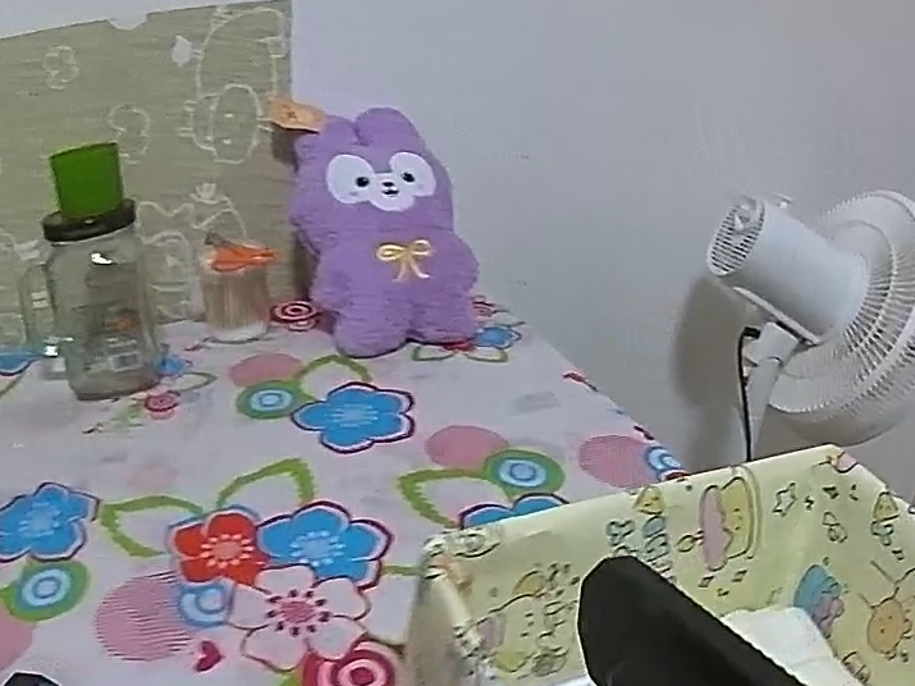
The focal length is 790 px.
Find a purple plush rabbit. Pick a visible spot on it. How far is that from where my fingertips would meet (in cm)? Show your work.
Where the fingertips would meet: pixel (392, 663), depth ≈ 13.1 cm
Purple plush rabbit: pixel (374, 211), depth ≈ 60.2 cm
Ahead = object depth − fingertip depth = 60.2 − 13.1 = 47.1 cm
Right of the fingertips ≈ -1.5 cm
Down from the fingertips ≈ -22.8 cm
Distance = √(ahead² + right² + down²) = √(47.1² + (-1.5)² + (-22.8)²) = 52.3 cm
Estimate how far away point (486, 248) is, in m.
0.775
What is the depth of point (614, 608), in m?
0.101
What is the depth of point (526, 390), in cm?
56.5
